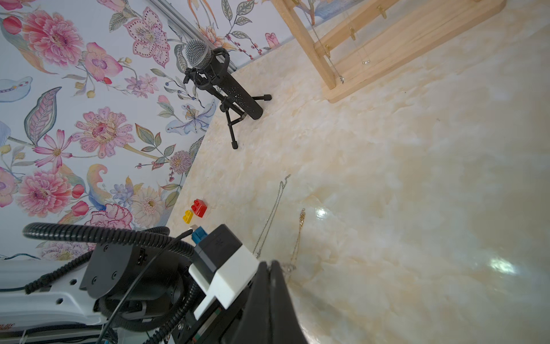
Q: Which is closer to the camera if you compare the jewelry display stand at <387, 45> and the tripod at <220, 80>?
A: The jewelry display stand
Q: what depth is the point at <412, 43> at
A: 29.4 cm
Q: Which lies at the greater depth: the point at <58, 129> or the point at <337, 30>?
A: The point at <58, 129>
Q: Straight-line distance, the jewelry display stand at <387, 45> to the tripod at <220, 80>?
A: 31.4 cm
